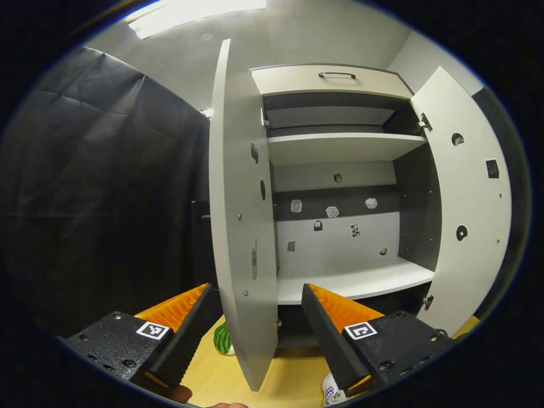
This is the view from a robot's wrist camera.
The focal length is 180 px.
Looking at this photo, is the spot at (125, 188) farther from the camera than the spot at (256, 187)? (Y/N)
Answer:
Y
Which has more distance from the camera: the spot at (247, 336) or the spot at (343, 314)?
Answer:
the spot at (247, 336)
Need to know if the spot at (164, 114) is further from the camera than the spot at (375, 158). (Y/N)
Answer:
Y
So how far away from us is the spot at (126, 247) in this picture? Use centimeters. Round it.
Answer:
41 cm
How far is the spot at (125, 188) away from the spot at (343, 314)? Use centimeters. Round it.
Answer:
62 cm
